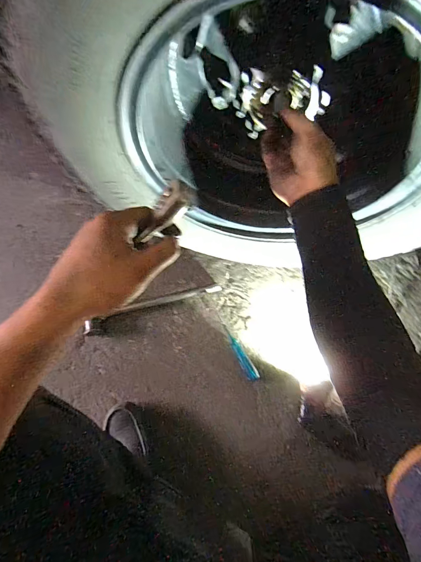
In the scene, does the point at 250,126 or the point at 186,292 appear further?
the point at 186,292

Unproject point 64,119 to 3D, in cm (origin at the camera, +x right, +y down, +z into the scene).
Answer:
(-18.5, -20.4, 37.9)

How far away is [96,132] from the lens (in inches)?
15.77

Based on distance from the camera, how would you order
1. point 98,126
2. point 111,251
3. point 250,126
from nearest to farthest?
point 111,251, point 98,126, point 250,126

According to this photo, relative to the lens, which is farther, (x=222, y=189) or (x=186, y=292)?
(x=186, y=292)

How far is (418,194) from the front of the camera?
1.401 feet

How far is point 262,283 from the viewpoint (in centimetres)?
81.6

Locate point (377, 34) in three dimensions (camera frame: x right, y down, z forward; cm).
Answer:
(22.6, -33.4, 40.7)

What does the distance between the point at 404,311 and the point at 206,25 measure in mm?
762

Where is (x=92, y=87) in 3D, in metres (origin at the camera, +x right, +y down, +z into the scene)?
(-0.132, -0.216, 0.335)

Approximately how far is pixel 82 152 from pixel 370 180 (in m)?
0.449

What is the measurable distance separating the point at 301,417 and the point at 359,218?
454mm

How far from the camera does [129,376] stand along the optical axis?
75.3cm

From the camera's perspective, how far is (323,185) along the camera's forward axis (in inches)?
14.57

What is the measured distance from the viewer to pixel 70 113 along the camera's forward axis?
1.215 feet

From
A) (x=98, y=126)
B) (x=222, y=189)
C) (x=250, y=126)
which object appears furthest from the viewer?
(x=222, y=189)

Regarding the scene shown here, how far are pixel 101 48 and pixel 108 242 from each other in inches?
7.53

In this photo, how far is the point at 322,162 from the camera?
1.198 feet

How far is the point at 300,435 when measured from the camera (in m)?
0.680

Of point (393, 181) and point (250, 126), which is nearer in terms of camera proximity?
point (393, 181)

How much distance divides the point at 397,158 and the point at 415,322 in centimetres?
51.1

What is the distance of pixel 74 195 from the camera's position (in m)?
0.987

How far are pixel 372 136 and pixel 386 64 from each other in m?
0.090
